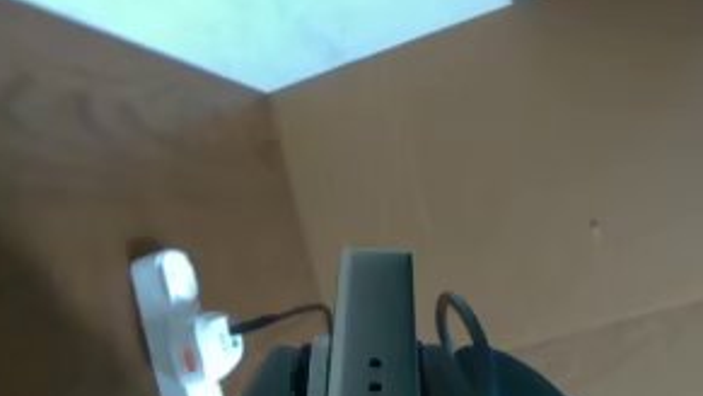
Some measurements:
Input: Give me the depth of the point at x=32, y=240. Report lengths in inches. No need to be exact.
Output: 21 inches
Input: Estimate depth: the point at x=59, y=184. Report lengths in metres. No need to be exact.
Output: 0.58 metres
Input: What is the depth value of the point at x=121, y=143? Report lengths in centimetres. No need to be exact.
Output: 68 centimetres
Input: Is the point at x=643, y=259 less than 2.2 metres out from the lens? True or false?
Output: true
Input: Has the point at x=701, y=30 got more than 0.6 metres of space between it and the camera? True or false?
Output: true
